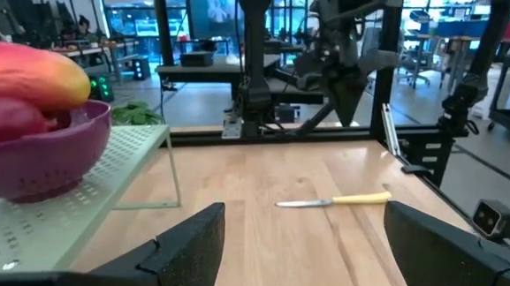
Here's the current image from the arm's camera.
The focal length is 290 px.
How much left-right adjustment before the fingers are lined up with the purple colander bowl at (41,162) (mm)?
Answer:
194 millimetres left.
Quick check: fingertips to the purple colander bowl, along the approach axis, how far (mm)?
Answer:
Approximately 110 millimetres.
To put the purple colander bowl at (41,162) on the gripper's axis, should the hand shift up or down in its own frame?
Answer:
Down.
